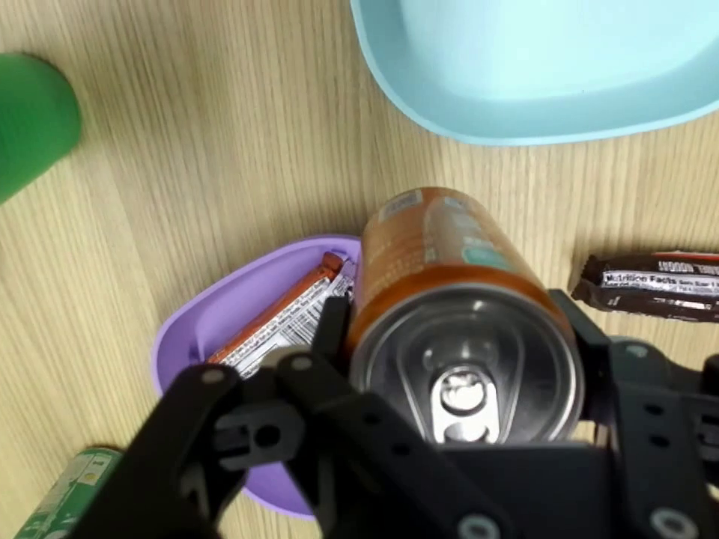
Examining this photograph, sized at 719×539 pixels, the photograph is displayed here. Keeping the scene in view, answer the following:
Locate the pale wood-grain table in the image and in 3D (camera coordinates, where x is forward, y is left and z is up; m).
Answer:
[157, 150], at (0.291, 0.109, 0.064)

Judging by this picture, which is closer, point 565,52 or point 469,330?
point 469,330

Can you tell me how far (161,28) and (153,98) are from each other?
3.4 centimetres

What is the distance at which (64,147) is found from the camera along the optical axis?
276 mm

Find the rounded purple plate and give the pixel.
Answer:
(206, 311)

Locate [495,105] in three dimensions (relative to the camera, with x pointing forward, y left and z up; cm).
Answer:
(26.5, -6.5, 7.9)

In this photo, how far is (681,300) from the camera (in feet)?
0.913

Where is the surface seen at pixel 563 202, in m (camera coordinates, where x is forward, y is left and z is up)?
(0.288, -0.106, 0.035)

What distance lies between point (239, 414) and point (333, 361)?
0.030 m

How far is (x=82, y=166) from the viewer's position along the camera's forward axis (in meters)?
0.299

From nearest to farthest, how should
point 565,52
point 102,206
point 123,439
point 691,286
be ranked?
1. point 565,52
2. point 691,286
3. point 102,206
4. point 123,439

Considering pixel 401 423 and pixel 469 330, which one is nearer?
pixel 401 423

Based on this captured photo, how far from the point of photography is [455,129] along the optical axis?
24.8 cm

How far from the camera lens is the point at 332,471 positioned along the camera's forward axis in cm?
9.6

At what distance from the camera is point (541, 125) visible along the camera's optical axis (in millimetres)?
252

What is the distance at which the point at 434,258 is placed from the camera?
13.9 cm

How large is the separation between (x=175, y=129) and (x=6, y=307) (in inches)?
6.85

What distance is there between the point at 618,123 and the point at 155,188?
0.235 meters

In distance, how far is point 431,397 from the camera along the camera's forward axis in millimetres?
134
